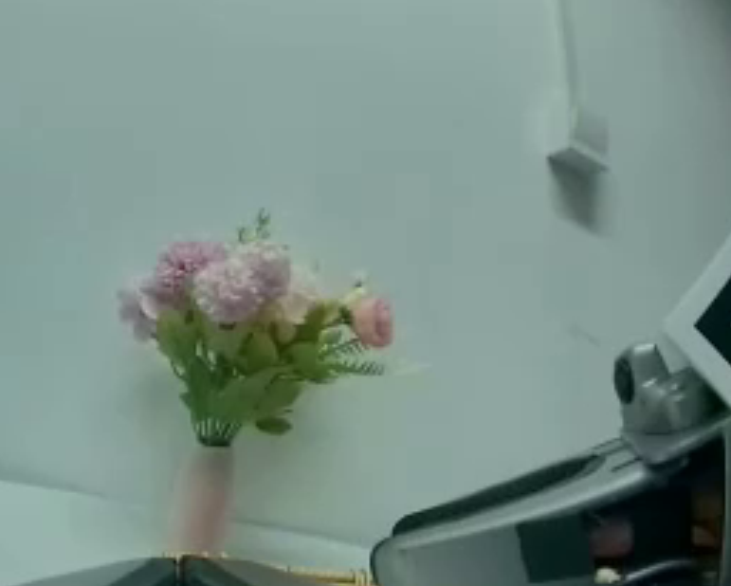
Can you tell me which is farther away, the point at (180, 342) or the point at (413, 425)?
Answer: The point at (413, 425).
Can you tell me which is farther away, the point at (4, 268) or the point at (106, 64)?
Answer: The point at (106, 64).
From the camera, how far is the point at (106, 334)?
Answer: 411 millimetres.
